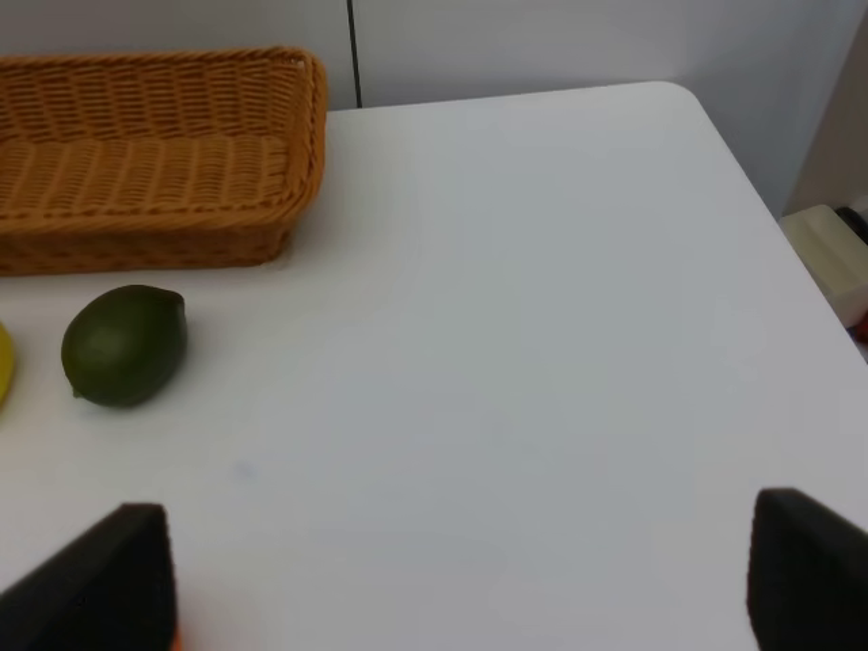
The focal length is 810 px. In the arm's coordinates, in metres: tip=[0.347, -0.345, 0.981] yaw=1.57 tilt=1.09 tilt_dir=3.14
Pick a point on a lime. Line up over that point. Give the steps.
Lime: pixel (124, 346)
Spot straight below the gripper: below the image
Offset right in the image ≈ -0.168 m
Offset up in the image ≈ 0.227 m
Image right, in the arm's axes = (cos(yaw), sin(yaw)) = (cos(1.57), sin(1.57)) = (0.001, 1.000)
Image up, in the arm's axes = (-sin(yaw), cos(yaw)) = (-1.000, 0.001)
Move = offset right × image right + offset up × image up = -0.168 × (0.001, 1.000) + 0.227 × (-1.000, 0.001) = (-0.227, -0.168) m
Goal = tip + move = (0.347, -0.345) + (-0.227, -0.168) = (0.120, -0.513) m
Length of the move = √((-0.227)² + (-0.168)²) = 0.282 m
Lined up already (within 0.02 m)? 0.282 ≥ 0.02, so no
